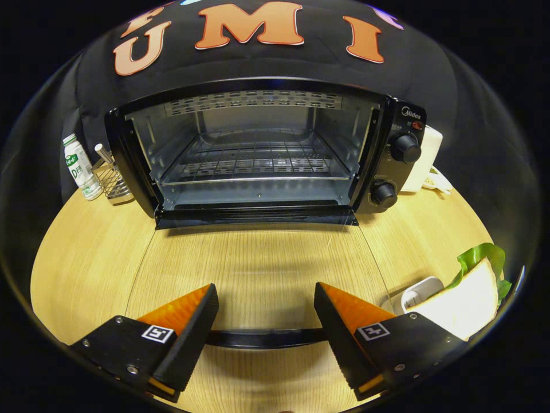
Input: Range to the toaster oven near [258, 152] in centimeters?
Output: Along the camera's viewing axis, the toaster oven near [258, 152] is 29 centimetres out.
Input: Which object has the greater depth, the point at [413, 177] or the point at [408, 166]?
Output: Between the point at [413, 177] and the point at [408, 166], the one lying at greater depth is the point at [413, 177].
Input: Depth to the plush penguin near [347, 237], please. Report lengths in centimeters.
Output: No plush penguin in view, so I can't say.
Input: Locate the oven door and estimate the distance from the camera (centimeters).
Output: [258, 270], 18 centimetres
